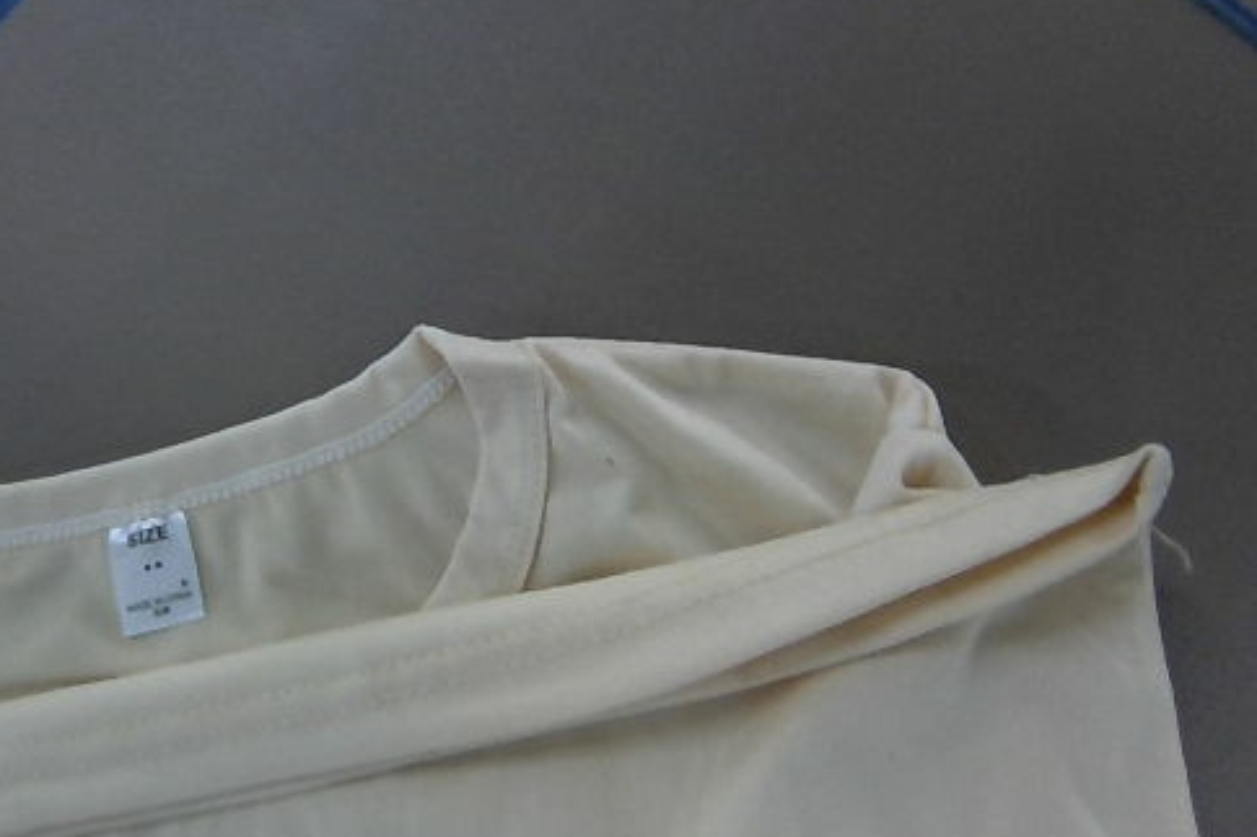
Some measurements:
What gripper opening do I need for the small white label located at column 154, row 571? Answer: roughly 2.1cm
Tell me the distance from the viewpoint to the small white label located at column 154, row 571. Answer: roughly 28.8cm
